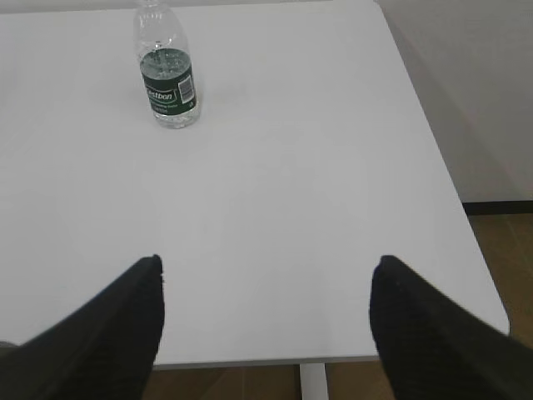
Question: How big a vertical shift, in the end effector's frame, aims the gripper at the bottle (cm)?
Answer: Move 1.4 centimeters up.

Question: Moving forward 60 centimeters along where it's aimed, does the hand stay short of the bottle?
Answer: no

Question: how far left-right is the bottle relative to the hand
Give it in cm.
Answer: Close to 10.3 centimeters left.

